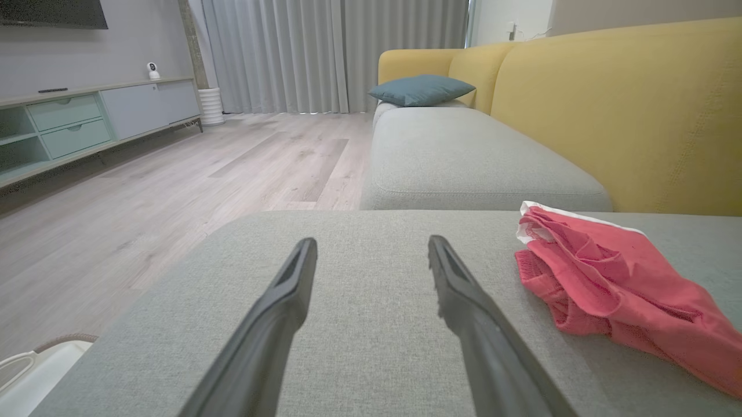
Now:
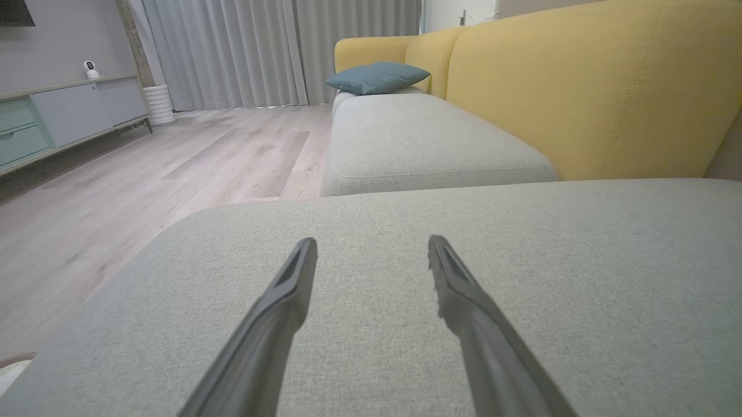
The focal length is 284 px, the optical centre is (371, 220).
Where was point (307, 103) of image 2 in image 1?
[348, 111]
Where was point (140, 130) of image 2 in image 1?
[192, 128]
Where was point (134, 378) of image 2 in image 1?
[185, 381]
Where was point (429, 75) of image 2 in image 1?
[474, 89]
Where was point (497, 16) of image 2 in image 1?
[550, 32]
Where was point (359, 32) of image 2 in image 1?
[404, 43]
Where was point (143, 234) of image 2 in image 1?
[188, 228]
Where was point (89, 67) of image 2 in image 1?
[151, 68]
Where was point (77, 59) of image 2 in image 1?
[141, 61]
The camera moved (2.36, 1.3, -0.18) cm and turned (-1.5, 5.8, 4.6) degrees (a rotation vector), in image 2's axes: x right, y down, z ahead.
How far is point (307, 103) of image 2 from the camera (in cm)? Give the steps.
Match in image 1: (348, 111)
Lens distortion: small
Corrected for the turn = (348, 111) rotated by (1.5, -5.8, -4.6) degrees = (309, 104)
Parallax in x = 309 − 307 = 2 px, too small to triangulate
Estimated depth ≈ 355.0 cm
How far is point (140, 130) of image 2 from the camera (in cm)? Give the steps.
Match in image 1: (192, 128)
Lens distortion: small
Corrected for the turn = (192, 128) rotated by (1.5, -5.8, -4.6) degrees = (139, 130)
Parallax in x = 139 − 140 = -1 px, too small to triangulate
Estimated depth ≈ 265.9 cm
